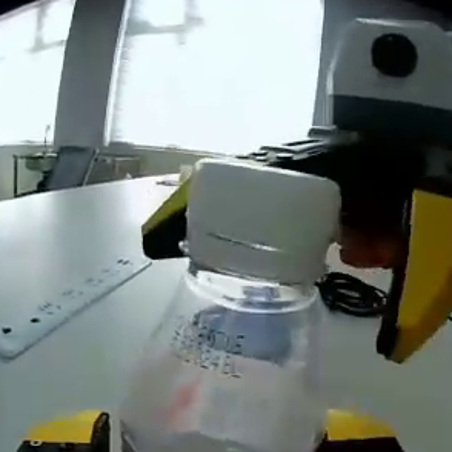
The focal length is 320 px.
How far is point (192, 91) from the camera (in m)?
2.36
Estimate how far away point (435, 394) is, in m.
0.25
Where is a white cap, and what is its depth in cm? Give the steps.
Pixel: (260, 220)
Endpoints: (252, 277), (270, 168)
Apparent size = √((270 - 252)² + (277 - 168)²) = 110 px
Physical size ≈ 2.0 cm
Distance from the camera = focal length · physical size / apparent size = 320 · 2.0 / 110 = 5.8 cm
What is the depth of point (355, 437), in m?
0.08
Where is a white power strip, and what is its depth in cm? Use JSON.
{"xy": [66, 305], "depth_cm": 33.4}
